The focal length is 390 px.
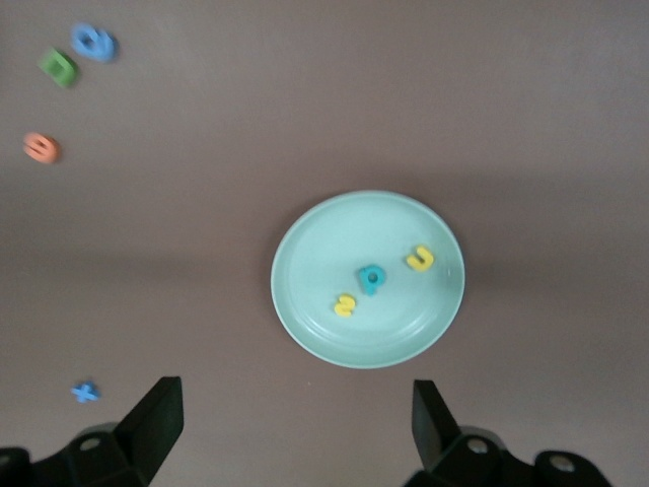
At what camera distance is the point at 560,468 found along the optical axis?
3.68 inches

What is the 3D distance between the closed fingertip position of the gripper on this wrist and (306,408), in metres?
0.357

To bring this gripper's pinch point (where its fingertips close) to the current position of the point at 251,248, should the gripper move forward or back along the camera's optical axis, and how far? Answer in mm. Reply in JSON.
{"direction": "forward", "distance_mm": 257}

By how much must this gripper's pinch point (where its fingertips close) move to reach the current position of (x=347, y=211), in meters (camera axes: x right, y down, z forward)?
(0.031, -0.093, 0.230)

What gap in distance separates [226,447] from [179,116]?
417mm

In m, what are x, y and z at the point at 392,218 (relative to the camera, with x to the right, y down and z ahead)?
(0.067, -0.027, 0.398)

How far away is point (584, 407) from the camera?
478 mm

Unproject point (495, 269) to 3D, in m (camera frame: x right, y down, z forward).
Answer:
(0.181, 0.026, 0.422)

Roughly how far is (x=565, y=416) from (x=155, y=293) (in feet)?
1.694

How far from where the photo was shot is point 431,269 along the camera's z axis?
16.33 inches

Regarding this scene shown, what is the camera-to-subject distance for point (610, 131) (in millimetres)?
373

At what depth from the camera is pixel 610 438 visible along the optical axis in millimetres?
492

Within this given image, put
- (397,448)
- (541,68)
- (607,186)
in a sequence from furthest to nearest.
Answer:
(397,448), (607,186), (541,68)

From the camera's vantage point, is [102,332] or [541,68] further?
[102,332]

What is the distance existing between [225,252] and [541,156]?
335 mm

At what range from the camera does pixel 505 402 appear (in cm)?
47.8

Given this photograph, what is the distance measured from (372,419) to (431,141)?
13.48 inches

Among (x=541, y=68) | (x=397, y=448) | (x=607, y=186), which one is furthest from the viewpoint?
(x=397, y=448)

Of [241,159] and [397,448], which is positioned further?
[397,448]

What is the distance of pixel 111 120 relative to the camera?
38.1 centimetres

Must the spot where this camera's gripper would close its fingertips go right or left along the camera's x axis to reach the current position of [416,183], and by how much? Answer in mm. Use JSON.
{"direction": "right", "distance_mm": 100}

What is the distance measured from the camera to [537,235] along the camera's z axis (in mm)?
408

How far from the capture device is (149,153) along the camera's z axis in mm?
391

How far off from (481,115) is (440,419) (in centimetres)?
32.8

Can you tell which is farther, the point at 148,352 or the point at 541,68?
the point at 148,352

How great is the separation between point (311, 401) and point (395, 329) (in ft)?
0.478

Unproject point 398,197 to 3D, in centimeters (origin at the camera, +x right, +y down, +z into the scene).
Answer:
(6.7, -4.5, 37.3)
